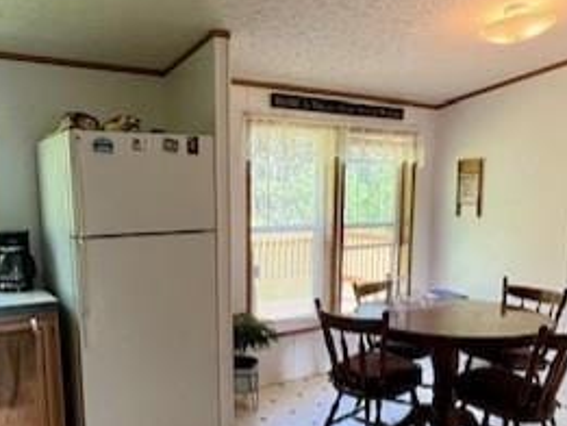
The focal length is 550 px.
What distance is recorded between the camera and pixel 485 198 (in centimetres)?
451

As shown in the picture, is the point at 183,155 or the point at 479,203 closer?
the point at 183,155

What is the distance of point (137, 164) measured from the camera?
263 centimetres

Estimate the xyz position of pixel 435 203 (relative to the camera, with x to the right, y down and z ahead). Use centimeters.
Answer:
(133, -5, 496)

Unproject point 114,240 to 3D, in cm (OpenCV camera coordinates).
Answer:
(-81, 14, 257)

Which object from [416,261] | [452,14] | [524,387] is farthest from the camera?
[416,261]

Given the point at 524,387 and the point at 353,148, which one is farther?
the point at 353,148

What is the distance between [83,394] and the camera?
2.54 metres

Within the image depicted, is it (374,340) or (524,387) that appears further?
(374,340)

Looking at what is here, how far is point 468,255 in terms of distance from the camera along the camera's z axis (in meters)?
4.65

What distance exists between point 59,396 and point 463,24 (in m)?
2.91

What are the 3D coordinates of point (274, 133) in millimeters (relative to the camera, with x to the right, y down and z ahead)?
(-78, -533, 4013)

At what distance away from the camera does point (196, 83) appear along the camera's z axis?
3.16m

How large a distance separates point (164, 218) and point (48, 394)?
1052 millimetres

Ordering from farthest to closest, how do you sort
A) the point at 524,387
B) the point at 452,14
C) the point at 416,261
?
the point at 416,261, the point at 452,14, the point at 524,387

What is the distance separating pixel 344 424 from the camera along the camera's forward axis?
11.1ft

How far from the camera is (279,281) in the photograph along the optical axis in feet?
13.5

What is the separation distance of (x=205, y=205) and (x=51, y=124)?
1120 millimetres

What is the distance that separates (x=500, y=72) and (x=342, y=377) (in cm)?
262

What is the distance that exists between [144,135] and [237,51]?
3.20 feet

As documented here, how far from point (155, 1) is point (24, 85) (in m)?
1.05

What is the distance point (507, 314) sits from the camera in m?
3.08

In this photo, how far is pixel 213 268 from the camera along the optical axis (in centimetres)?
290
